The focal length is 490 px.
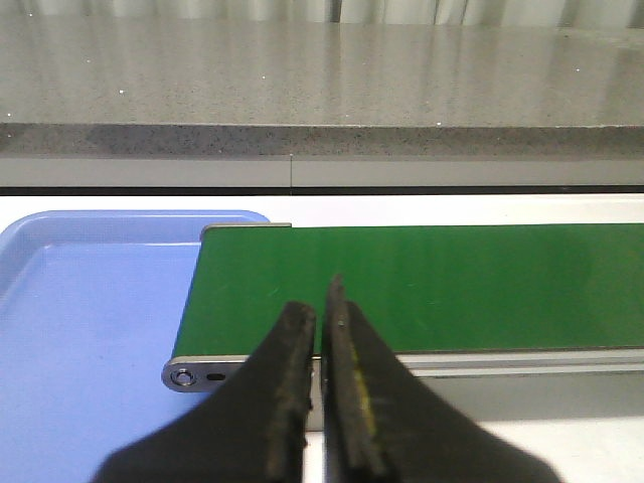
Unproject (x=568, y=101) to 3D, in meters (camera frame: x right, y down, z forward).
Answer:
(0.328, -0.158, 0.666)

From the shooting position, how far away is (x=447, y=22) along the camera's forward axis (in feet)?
3.635

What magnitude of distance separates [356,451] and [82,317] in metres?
0.423

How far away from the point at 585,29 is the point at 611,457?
102.5 cm

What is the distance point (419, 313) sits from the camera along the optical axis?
0.348 metres

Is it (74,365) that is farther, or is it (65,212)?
(65,212)

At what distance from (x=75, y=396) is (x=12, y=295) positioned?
0.151m

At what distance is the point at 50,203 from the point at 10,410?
306mm

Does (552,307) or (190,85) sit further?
(190,85)

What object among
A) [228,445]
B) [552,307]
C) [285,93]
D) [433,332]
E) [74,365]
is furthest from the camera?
[285,93]

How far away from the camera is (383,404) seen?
0.073 meters

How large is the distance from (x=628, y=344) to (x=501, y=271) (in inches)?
3.79

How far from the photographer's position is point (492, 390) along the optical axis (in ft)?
1.255

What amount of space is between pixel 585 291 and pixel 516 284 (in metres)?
0.049

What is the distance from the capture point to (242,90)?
2.248 feet

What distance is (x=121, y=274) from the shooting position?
1.586ft

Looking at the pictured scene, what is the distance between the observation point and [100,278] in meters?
0.477

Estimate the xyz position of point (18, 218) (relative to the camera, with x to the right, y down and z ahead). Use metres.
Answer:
(-0.343, 0.000, 0.562)

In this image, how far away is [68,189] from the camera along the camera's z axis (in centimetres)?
61.5

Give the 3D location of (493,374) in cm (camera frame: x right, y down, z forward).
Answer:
(11.5, 10.5, 33.3)

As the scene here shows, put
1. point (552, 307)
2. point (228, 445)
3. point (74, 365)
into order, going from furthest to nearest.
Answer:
point (74, 365)
point (552, 307)
point (228, 445)

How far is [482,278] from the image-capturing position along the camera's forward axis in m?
0.381
